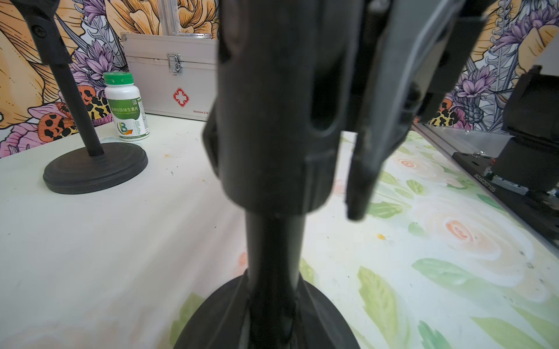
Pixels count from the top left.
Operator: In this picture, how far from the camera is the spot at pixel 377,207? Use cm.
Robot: approximately 24.9 cm
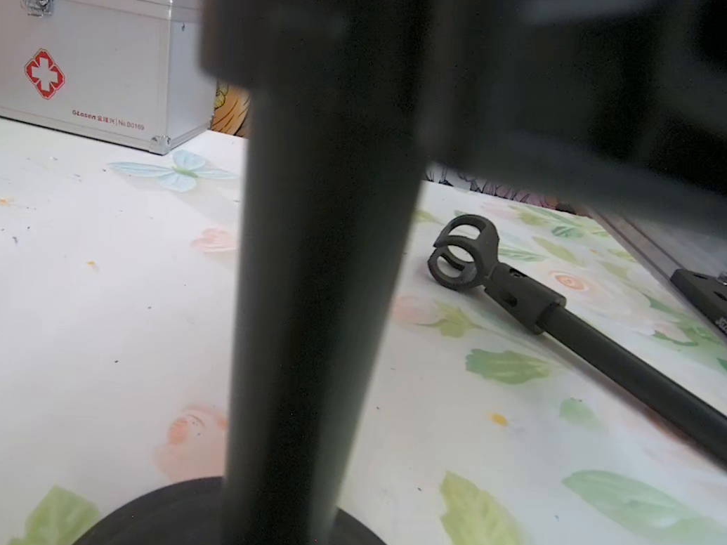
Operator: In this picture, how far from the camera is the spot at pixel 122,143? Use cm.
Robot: approximately 43.6 cm
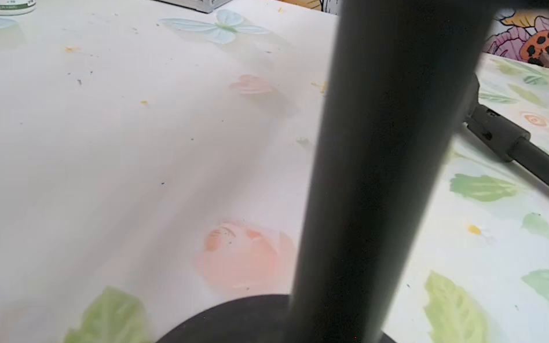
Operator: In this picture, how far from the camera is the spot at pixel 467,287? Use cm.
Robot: approximately 18.1 cm
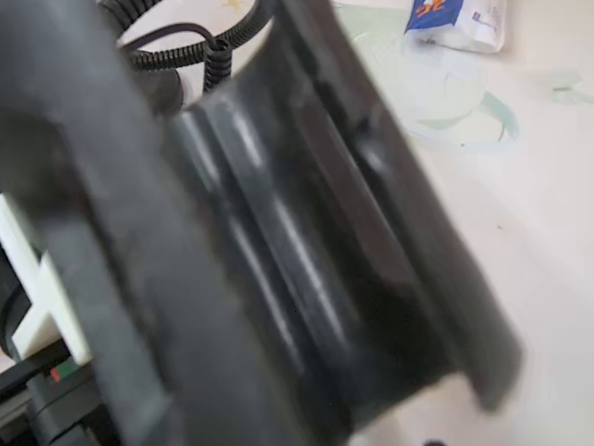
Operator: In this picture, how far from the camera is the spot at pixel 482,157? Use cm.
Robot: approximately 35.0 cm
